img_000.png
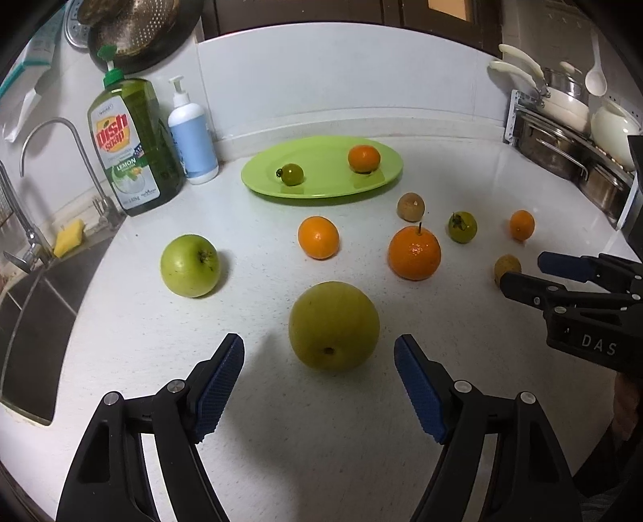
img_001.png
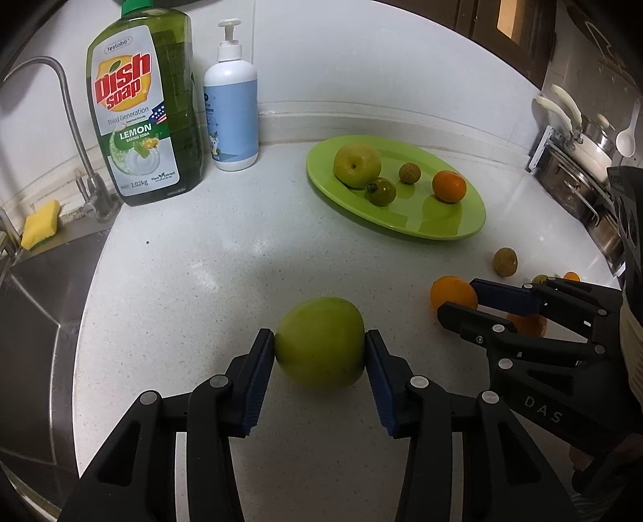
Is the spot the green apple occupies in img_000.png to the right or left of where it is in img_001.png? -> Left.
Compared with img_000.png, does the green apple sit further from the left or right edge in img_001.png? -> Left.
